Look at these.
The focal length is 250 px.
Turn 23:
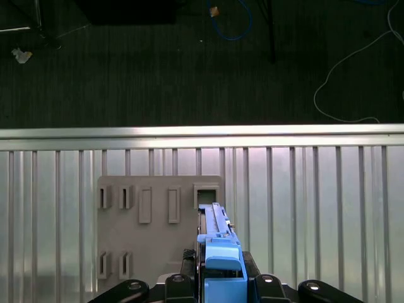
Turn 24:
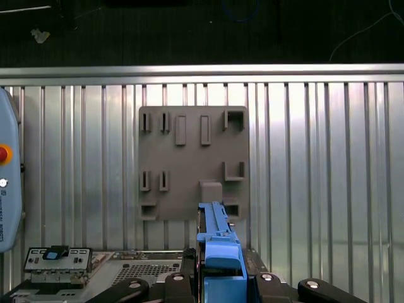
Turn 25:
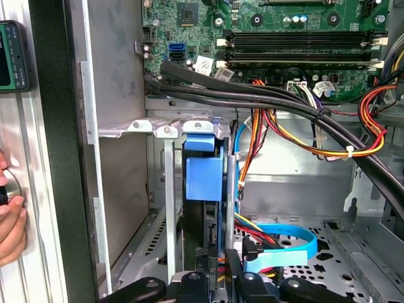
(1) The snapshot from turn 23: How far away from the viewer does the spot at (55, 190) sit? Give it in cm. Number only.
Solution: 41.8
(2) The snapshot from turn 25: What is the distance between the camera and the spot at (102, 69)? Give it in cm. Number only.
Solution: 19.4
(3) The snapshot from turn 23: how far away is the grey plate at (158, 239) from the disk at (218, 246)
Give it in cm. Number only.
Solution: 30.4
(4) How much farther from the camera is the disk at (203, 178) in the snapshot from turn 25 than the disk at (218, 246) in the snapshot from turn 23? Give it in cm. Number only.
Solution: 2.0
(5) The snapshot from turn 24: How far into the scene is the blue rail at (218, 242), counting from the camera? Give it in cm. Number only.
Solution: 13.0
